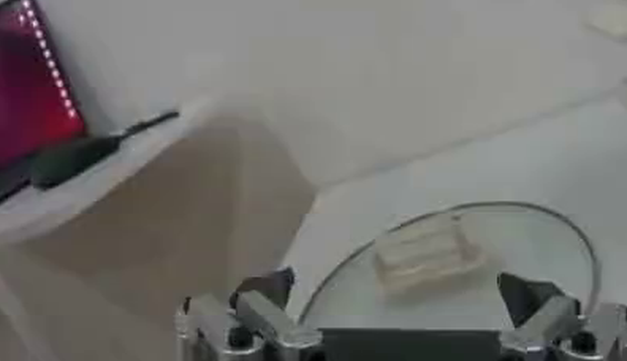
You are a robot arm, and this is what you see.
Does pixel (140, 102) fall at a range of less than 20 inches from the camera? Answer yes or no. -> no
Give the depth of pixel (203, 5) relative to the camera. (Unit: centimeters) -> 80.1 centimeters
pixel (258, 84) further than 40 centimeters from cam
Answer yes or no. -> yes
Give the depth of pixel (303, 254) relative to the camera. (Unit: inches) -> 26.4 inches
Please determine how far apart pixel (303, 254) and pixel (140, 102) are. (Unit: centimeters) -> 42.3 centimeters
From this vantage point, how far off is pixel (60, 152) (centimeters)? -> 66.9 centimeters
